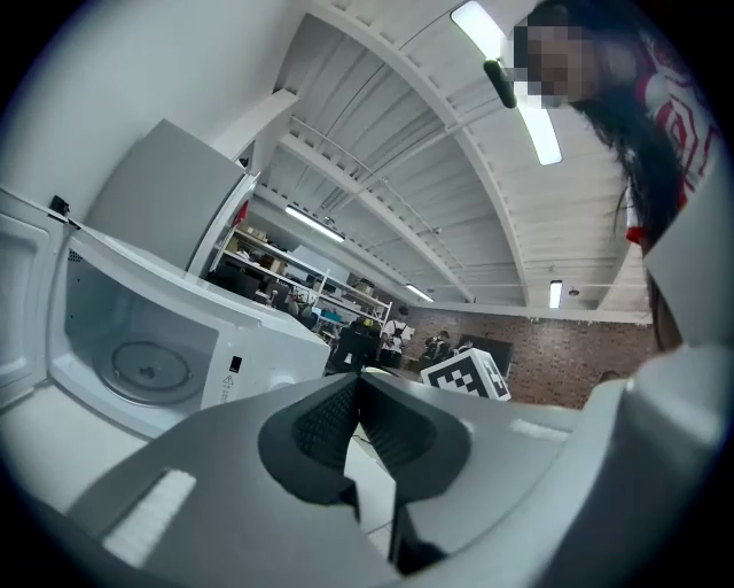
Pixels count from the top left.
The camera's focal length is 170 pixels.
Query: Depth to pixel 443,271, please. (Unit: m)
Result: around 3.352 m
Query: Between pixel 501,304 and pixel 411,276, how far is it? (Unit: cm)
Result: around 235.2 cm
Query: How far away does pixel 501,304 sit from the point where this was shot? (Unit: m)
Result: around 3.498 m
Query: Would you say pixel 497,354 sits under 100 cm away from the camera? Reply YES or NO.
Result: NO
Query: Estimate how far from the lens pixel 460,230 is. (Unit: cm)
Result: around 241.2 cm
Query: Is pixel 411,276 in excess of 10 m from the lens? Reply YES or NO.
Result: NO
